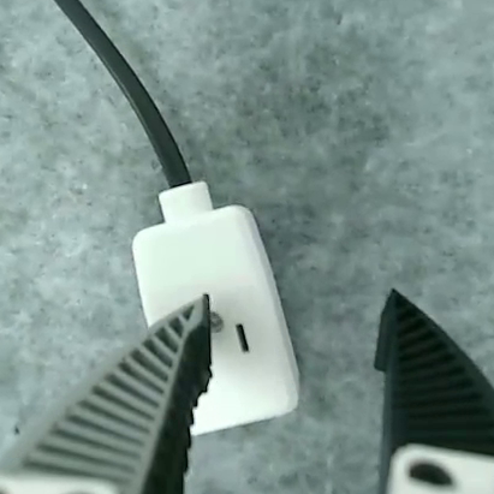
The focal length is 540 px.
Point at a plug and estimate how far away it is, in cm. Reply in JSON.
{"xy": [206, 250], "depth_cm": 12.8}
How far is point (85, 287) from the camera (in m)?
0.143
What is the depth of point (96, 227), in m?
0.142
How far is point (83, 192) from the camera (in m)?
0.142
